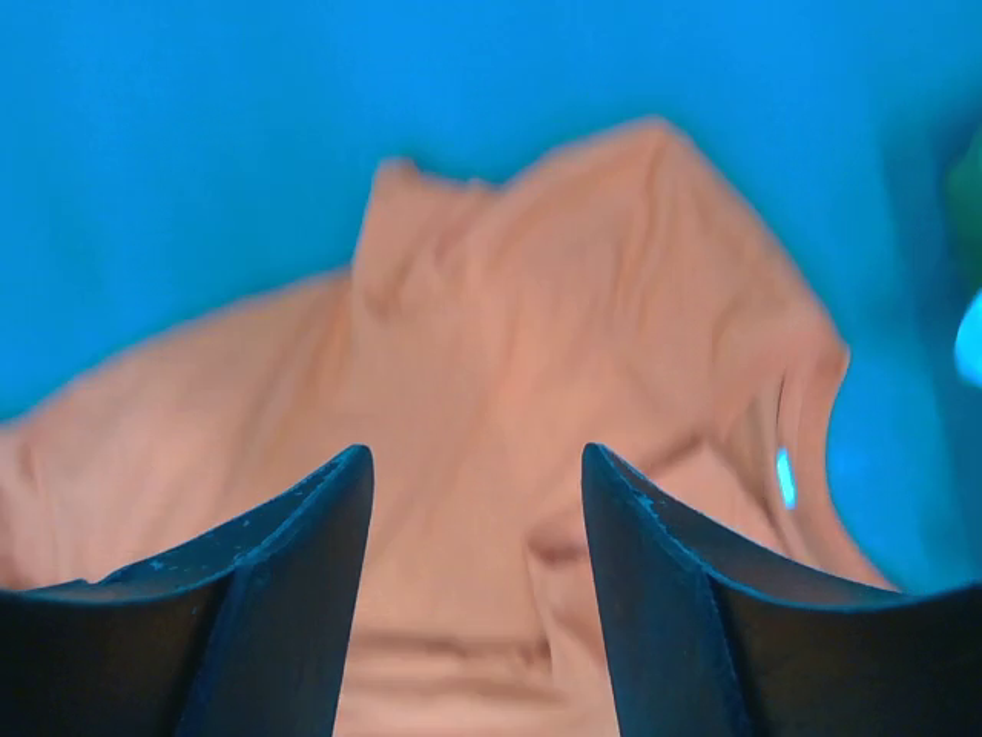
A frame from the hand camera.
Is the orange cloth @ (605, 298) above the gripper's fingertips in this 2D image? yes
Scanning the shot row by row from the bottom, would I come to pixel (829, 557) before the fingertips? yes
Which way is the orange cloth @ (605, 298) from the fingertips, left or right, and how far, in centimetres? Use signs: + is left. -6.8
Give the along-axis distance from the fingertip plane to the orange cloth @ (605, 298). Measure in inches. 6.6
